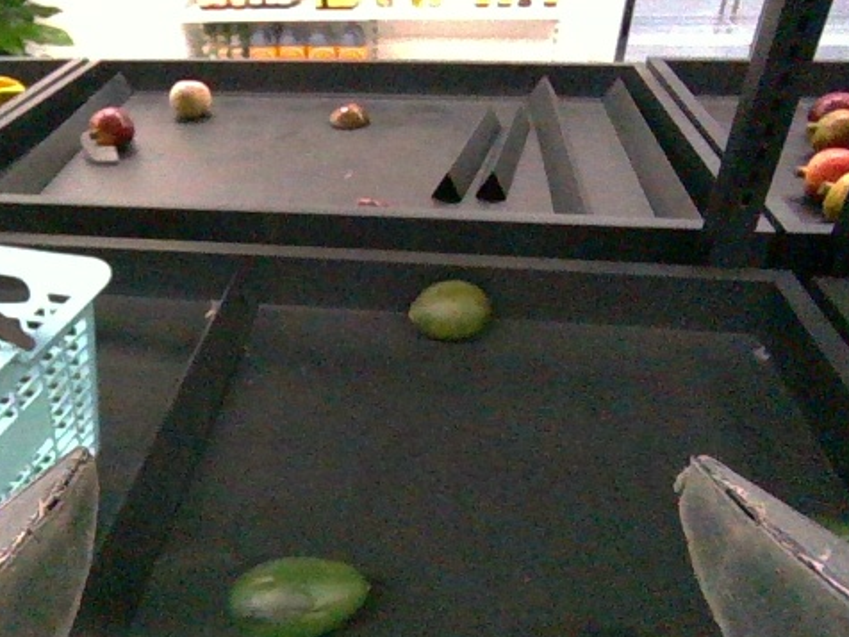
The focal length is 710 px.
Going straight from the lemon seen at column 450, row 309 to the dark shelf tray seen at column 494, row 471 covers 21.0 cm.
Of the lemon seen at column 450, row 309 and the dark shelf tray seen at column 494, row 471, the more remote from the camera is the lemon.
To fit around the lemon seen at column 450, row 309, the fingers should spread 9.3 cm.
